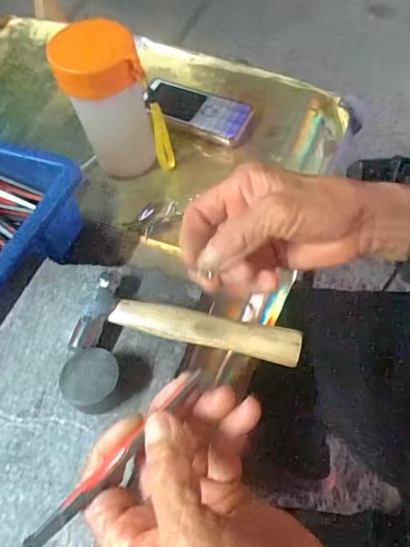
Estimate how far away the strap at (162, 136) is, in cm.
45.8
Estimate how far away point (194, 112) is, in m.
0.500
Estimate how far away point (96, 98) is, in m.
0.408
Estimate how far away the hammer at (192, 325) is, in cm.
31.6
